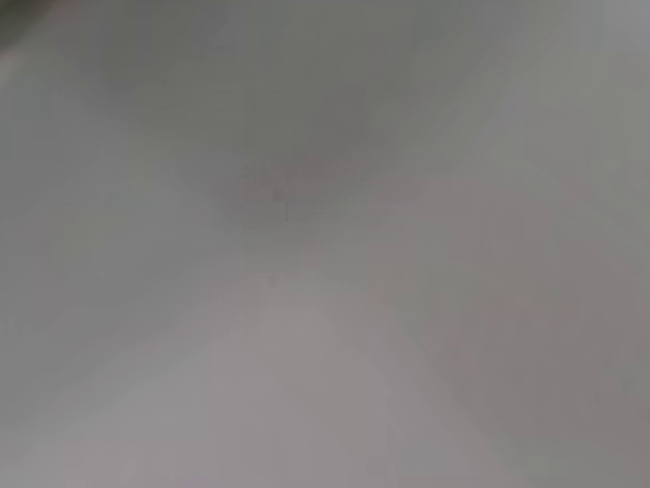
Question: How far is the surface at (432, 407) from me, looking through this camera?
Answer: Depth: 8.6 inches.

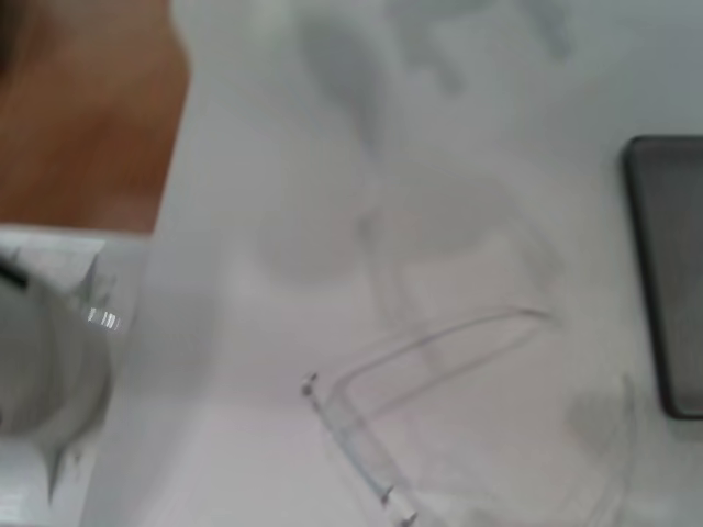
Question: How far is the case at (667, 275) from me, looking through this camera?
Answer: Depth: 15.0 inches.

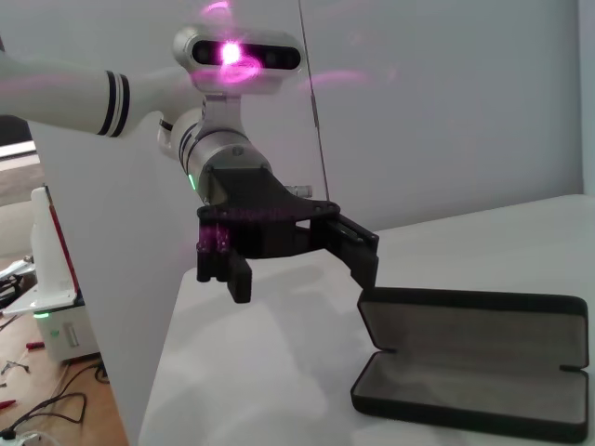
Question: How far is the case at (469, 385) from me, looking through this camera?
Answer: Depth: 17.1 inches.

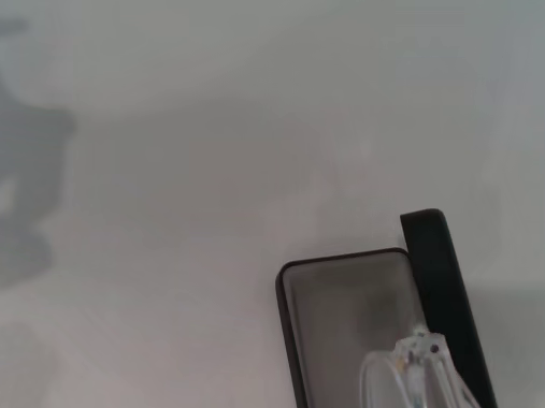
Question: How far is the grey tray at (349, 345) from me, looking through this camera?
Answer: Depth: 11.5 inches.

